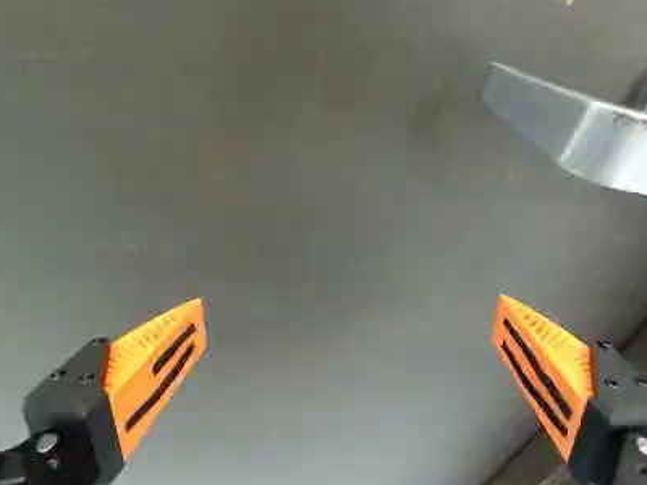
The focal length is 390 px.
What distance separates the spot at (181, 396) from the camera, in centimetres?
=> It's about 31.9 centimetres away.
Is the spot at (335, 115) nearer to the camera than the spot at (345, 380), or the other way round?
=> The spot at (335, 115) is closer to the camera.
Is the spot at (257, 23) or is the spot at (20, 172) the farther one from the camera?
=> The spot at (20, 172) is the farther one.
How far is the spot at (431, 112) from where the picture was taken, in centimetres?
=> The spot at (431, 112) sits about 16.6 centimetres away.
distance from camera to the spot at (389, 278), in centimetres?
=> I'd estimate 23.3 centimetres.
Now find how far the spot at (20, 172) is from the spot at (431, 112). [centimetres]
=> I'd say 19.3 centimetres.
